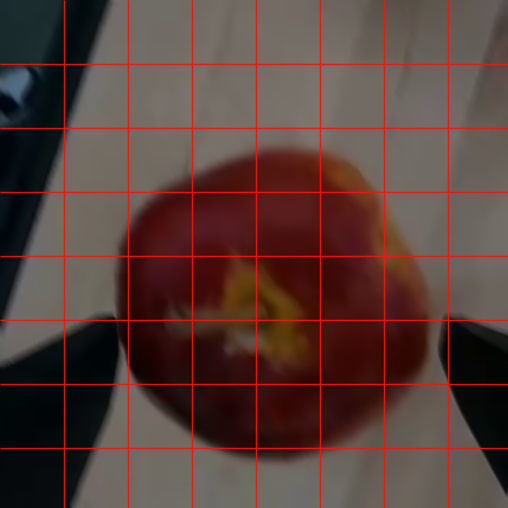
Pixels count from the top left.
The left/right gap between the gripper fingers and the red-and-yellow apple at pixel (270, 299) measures 0.5 centimetres left.
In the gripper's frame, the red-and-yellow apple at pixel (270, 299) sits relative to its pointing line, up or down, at 1.7 centimetres up.
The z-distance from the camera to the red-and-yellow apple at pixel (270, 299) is 8.8 centimetres.
